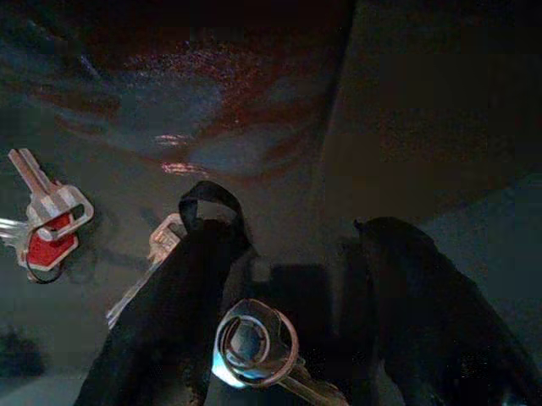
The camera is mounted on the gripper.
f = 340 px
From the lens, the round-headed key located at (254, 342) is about 9.7 centimetres away.
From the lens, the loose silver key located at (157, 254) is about 12.0 centimetres away.
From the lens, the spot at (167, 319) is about 6.4 centimetres away.
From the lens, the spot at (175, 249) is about 8.2 centimetres away.
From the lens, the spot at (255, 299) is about 10.3 centimetres away.
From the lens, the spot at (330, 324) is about 11.1 centimetres away.
